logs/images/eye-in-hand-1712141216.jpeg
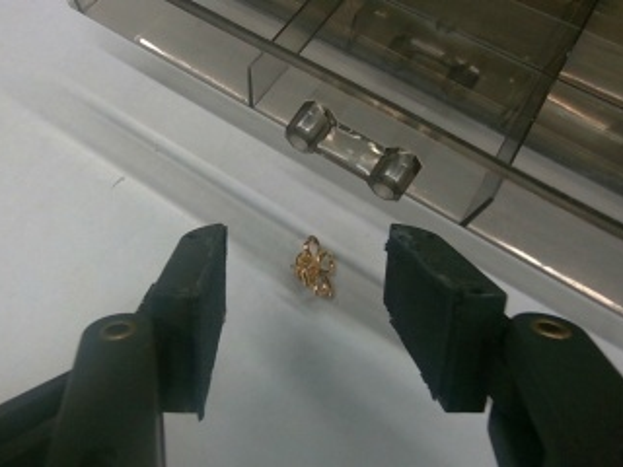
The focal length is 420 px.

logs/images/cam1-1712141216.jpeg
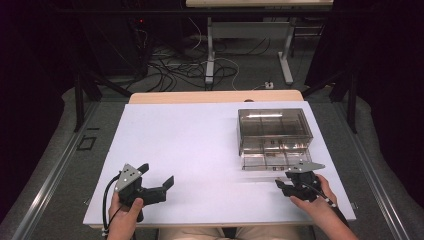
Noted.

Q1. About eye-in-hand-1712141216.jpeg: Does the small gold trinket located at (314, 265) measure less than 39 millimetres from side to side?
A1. Yes

